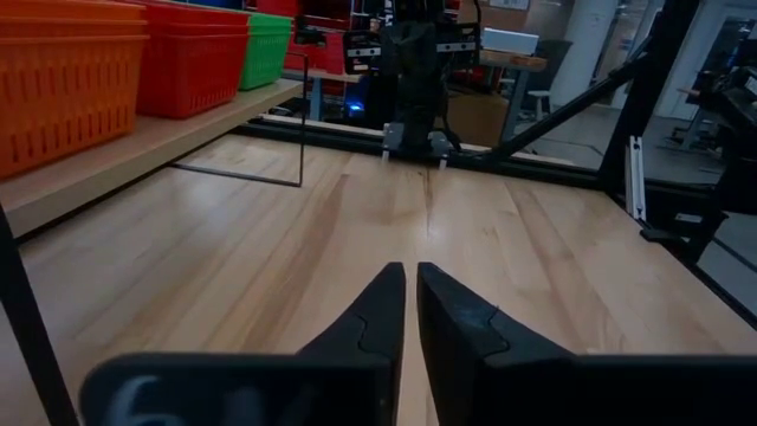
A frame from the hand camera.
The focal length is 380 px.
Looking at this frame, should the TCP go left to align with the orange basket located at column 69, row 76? yes
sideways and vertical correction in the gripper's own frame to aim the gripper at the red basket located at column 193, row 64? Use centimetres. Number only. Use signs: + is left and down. 14, -6
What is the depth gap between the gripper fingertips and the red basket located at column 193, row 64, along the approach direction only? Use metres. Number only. 0.19
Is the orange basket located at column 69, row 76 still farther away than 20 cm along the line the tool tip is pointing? no
